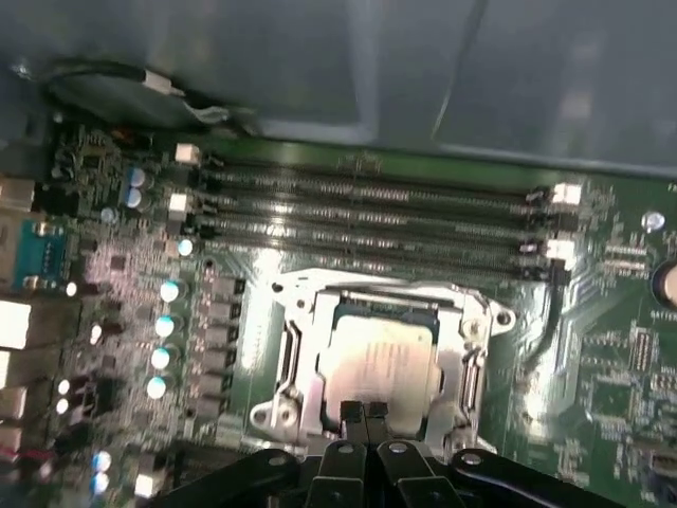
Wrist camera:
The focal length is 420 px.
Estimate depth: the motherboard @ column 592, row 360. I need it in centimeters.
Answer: 16.5 centimeters
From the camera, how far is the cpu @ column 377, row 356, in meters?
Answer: 0.167 meters
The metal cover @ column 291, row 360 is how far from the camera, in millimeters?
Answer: 174 millimeters
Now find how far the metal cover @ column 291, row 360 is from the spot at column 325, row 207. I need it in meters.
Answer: 0.065 meters
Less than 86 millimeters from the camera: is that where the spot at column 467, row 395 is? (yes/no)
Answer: no
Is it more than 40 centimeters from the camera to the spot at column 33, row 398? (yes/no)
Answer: no
